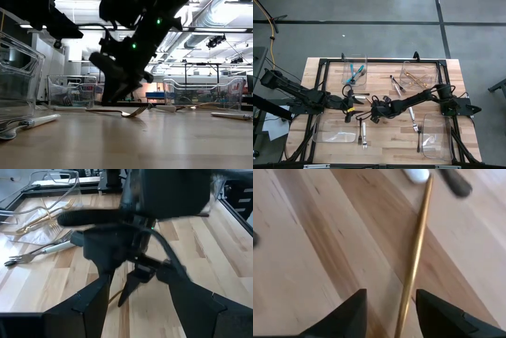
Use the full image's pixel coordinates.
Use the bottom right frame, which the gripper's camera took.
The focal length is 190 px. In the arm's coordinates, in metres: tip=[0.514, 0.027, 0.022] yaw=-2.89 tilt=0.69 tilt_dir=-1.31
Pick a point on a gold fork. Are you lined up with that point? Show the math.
Gold fork: at (413, 258)
Spot straight below the gripper: (391, 301)
Gap right in the image ≈ 0.018 m
Gap up in the image ≈ 0.034 m
Image right, in the arm's axes = (cos(yaw), sin(yaw)) = (cos(-2.89), sin(-2.89)) = (-0.969, -0.249)
Image up, in the arm's axes = (-sin(yaw), cos(yaw)) = (0.249, -0.969)
Move = gap right * image right + gap up * image up = 0.018 * (-0.969, -0.249) + 0.034 * (0.249, -0.969) = (-0.009, -0.037) m
Target = tip + move = (0.514, 0.027) + (-0.009, -0.037) = (0.505, -0.010) m
Distance to move = sqrt((-0.009)^2 + (-0.037)^2) = 0.038 m
Lined up (within 0.02 m)? 0.038 >= 0.02, so no
